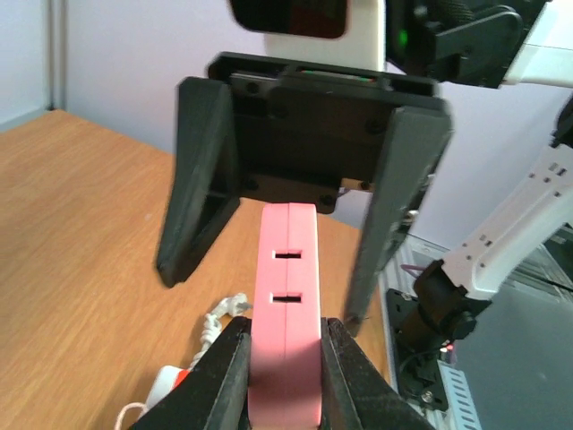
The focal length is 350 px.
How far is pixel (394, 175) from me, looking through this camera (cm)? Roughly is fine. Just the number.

12

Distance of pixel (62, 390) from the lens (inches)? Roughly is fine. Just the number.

13

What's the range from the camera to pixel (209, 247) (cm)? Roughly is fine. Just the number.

14

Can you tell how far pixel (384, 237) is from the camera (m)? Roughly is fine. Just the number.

0.11

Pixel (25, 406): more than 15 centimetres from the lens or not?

yes

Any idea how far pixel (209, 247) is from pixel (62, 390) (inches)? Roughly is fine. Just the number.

12

